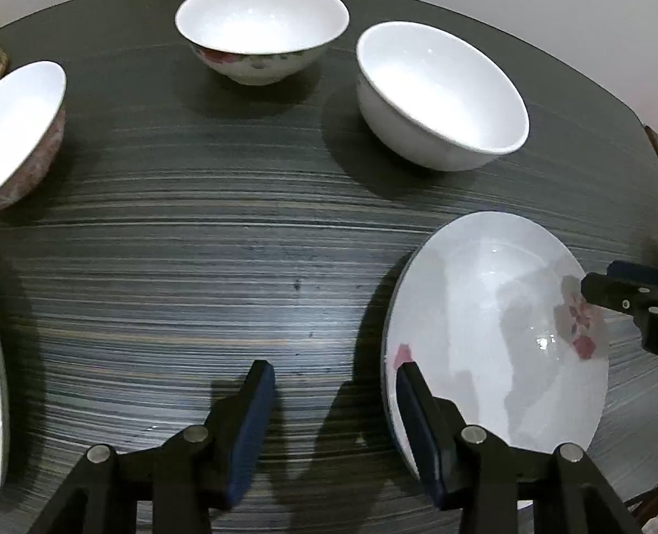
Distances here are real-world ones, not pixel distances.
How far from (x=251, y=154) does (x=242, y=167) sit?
0.011 metres

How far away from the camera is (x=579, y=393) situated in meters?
0.151

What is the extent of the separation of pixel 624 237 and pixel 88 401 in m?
0.450

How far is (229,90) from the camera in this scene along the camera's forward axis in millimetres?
202

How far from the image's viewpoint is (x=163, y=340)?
147mm

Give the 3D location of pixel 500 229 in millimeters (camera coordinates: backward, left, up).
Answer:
(-164, -92, 21)

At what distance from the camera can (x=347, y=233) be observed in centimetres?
18.3

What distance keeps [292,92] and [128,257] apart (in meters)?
0.150

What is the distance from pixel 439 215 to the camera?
199mm

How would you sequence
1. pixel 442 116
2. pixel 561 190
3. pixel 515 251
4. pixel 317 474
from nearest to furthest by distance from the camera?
1. pixel 317 474
2. pixel 515 251
3. pixel 442 116
4. pixel 561 190

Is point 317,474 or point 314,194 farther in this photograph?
point 314,194

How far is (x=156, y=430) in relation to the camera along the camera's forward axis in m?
0.133

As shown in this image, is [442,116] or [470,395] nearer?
[470,395]

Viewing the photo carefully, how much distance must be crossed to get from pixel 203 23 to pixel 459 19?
0.307m

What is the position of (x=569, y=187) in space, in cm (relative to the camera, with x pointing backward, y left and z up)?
(-24.3, -21.6, 7.3)

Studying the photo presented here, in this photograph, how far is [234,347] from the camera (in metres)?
0.153

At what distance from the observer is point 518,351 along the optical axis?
0.166 m
